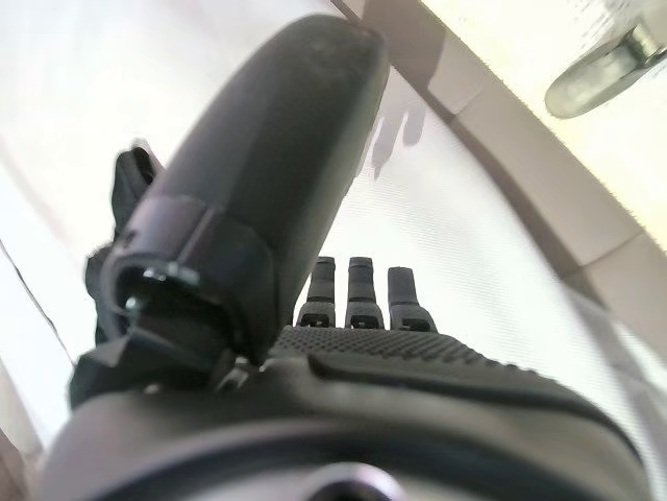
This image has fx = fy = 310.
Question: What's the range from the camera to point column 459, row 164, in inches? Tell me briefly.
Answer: 12.9 in.

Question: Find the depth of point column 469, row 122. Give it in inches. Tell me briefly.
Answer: Somewhere near 14.6 in.

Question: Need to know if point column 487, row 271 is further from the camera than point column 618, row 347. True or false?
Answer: false

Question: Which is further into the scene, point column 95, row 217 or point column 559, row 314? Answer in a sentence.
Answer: Point column 95, row 217 is the farther one.

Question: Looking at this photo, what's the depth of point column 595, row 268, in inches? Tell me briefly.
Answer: About 14.0 in from the camera.

